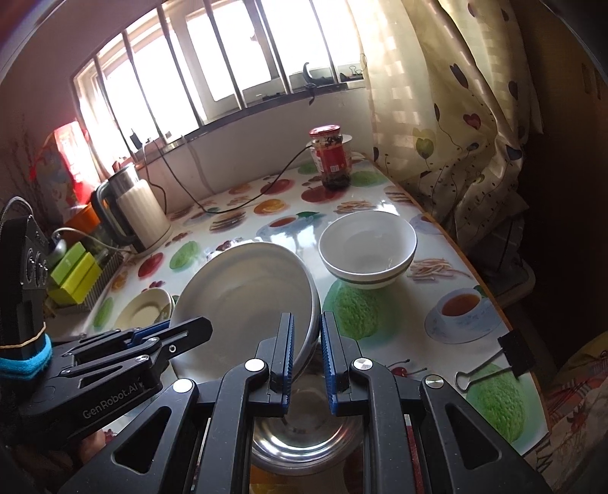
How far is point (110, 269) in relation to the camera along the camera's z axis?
20.78 inches

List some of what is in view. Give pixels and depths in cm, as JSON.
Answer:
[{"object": "steel bowl", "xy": [304, 437], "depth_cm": 16.5}, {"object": "smaller white bowl", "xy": [367, 251], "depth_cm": 28.7}]

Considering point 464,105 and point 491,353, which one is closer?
point 491,353

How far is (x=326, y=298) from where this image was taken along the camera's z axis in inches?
11.21

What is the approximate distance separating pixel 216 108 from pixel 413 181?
0.636 meters

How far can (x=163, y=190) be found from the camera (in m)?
0.643

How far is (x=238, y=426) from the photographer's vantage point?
0.049 metres

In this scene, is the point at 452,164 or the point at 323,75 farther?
the point at 323,75

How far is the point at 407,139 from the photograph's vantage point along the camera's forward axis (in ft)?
1.536

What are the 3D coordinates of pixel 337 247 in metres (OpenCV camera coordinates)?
(0.041, -0.013, 0.281)

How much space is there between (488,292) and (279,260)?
248 mm

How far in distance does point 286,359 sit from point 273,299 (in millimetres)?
79

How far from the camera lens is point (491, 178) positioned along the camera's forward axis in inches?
14.85

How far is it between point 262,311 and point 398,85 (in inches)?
21.55

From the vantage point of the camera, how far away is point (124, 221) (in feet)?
1.518

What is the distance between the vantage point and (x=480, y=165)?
425 mm

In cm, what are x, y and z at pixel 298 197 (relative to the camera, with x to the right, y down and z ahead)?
(-1.3, -13.6, 51.5)

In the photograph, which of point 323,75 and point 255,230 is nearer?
point 255,230
